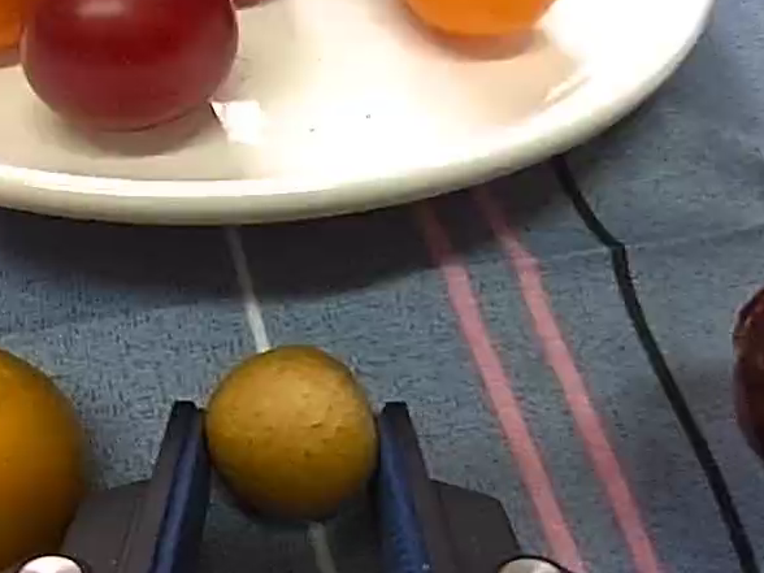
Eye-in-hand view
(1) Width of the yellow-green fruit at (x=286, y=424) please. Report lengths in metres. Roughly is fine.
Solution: 0.02m
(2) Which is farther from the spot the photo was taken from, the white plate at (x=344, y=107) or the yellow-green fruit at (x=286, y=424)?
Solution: the white plate
